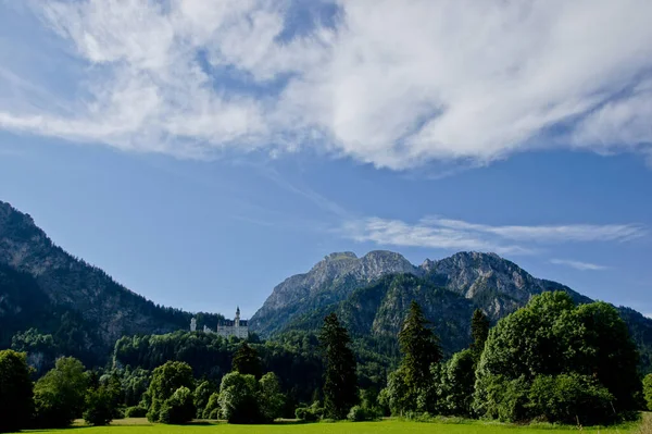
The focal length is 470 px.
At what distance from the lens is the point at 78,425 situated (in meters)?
68.1

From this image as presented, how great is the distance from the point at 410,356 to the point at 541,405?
29858mm

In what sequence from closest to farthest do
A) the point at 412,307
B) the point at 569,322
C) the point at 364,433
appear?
the point at 364,433 → the point at 569,322 → the point at 412,307

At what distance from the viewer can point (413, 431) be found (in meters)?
43.2

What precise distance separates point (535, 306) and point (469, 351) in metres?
18.7

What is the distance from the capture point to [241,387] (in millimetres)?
76438

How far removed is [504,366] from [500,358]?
114 centimetres

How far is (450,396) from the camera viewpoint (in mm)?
66125

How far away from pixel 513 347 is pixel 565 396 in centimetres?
768

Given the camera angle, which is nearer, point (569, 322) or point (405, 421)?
point (569, 322)

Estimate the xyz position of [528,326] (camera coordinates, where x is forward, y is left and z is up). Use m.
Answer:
(51.47, -22.32, -12.09)

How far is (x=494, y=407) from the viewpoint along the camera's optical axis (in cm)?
5119

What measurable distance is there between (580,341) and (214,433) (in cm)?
3817

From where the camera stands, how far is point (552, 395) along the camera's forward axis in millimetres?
45031

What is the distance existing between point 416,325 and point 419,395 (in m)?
10.4

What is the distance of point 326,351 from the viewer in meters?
78.4

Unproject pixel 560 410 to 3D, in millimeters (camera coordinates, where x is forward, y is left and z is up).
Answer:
(44750, -22427, -18524)

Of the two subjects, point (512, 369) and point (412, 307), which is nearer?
point (512, 369)

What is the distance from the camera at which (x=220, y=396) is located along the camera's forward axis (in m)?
78.1

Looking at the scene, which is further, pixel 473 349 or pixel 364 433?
pixel 473 349

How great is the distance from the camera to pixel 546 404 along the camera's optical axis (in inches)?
1780

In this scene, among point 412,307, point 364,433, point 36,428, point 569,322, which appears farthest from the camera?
point 412,307

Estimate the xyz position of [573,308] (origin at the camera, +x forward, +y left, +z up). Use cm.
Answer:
(5278, -2792, -1031)
